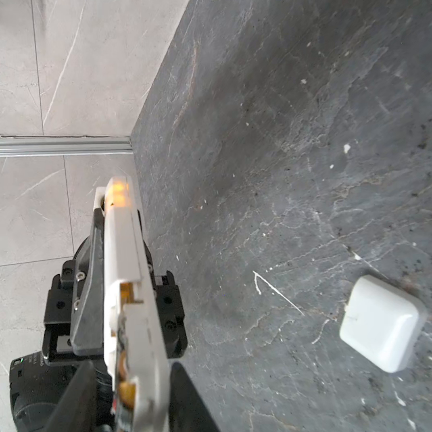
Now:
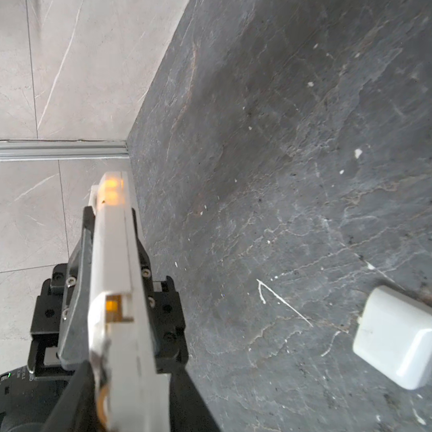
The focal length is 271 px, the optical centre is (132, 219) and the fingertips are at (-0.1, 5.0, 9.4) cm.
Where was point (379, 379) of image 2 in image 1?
[364, 364]
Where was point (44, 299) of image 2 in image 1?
[55, 293]
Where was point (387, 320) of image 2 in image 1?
[371, 307]
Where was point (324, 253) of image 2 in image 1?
[315, 245]
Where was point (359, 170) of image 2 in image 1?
[347, 165]
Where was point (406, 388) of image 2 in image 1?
[388, 372]
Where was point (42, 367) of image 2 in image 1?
[54, 353]
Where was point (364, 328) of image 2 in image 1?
[349, 315]
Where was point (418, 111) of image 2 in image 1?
[401, 108]
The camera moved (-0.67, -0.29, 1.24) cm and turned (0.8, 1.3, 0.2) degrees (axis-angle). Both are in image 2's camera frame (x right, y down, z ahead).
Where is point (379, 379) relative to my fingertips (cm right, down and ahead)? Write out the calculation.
Same point in image 1: (364, 364)
Lens distortion: small
Without the rotation = (364, 364) rotated by (-0.8, -1.3, -0.2) degrees = (356, 365)
Shift in x = 356 - 379 = -23 px
Pixels from centre = 356 - 132 = 224 px
Depth = (focal length · move right - pixels from centre · move ahead) / shift = (271 · (-0.67) - 224 · 1.24) / (-23) = (-181.57 - 277.76) / (-23) = -459.33 / (-23) = 20.0 cm
Right of the camera ≈ 18.4 cm
Down from the camera ≈ 11.1 cm
Offset = (right, down, depth) - fingertips = (18.4, 11.1, 20.0) - (-0.1, 5.0, 9.4) = (18.5, 6.1, 10.6) cm
Between the fingers? no
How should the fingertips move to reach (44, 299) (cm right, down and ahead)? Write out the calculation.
Same point in image 1: (55, 293)
Lens distortion: small
Without the rotation = (55, 293) rotated by (-0.8, -1.3, -0.2) degrees = (48, 298)
Shift in x = 48 - 44 = 4 px, too small to triangulate
Depth by eye ≈ 18.6 cm
Right of the camera ≈ -6.0 cm
Down from the camera ≈ 5.2 cm
Offset = (right, down, depth) - fingertips = (-6.0, 5.2, 18.6) - (-0.1, 5.0, 9.4) = (-5.9, 0.2, 9.2) cm
Between the fingers? no
